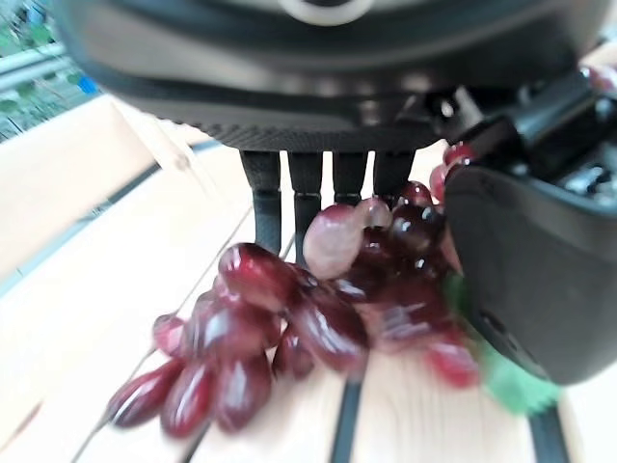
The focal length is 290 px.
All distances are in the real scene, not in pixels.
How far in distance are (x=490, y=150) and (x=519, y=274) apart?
2.9cm

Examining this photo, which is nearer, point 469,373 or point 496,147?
point 496,147

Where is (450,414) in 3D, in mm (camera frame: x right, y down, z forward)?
(48, 66, 109)

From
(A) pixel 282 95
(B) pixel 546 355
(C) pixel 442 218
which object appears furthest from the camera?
(C) pixel 442 218

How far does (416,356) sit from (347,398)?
0.035m

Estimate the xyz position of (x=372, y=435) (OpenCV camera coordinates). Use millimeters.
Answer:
(18, 73, 108)

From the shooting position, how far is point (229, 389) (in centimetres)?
10.5

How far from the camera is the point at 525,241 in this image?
0.061 meters

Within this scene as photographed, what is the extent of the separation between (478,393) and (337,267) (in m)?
0.073

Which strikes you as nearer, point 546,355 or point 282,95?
point 282,95

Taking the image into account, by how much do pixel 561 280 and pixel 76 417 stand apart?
0.201m

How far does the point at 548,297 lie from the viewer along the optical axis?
0.067 meters

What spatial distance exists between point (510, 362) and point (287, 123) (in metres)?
0.102

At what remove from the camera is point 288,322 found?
0.331ft

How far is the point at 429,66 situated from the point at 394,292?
7.2 cm

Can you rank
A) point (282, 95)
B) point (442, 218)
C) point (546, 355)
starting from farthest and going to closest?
point (442, 218) → point (546, 355) → point (282, 95)

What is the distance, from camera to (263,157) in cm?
10.9

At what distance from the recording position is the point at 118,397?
117 mm

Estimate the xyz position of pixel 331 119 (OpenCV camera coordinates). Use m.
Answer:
(0.002, -0.025, 0.061)

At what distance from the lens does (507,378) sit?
0.101 metres

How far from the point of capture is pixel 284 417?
0.117m

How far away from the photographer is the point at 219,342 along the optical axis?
0.319ft

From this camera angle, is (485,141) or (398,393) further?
(398,393)
